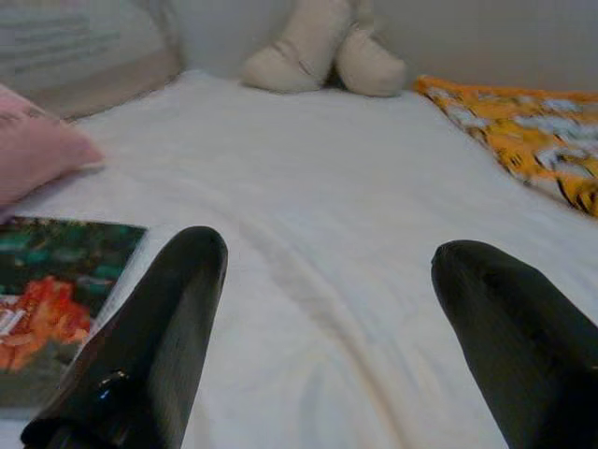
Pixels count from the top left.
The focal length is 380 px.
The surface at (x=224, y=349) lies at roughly 28.5 cm from the camera.
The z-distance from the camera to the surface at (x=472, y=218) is 49.2 cm.
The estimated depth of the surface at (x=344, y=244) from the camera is 41.9 cm.
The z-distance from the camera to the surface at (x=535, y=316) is 6.6 cm.
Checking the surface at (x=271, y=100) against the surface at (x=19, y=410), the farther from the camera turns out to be the surface at (x=271, y=100).
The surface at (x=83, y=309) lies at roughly 30.0 cm from the camera.
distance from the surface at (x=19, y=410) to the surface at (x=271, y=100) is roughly 83.7 cm
